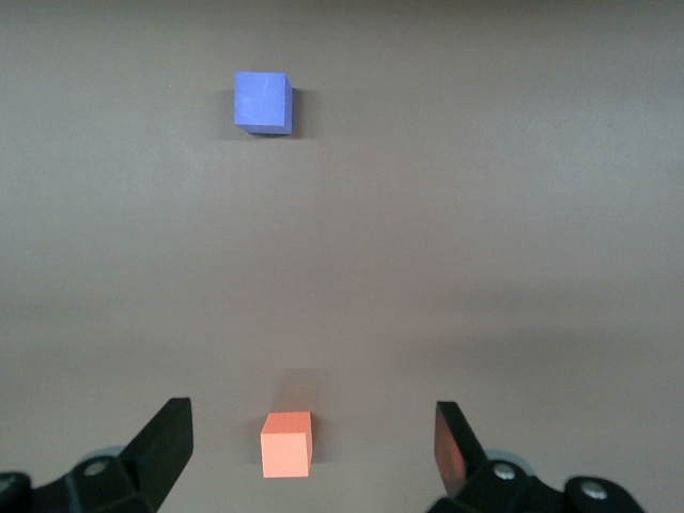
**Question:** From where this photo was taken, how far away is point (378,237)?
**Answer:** 55.7cm

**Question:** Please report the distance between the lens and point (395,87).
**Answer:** 53.1cm

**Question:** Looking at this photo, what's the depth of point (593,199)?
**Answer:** 55.0cm

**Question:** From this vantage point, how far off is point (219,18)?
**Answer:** 52.0cm

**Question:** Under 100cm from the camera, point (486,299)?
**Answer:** Yep

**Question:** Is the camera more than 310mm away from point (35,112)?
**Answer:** Yep

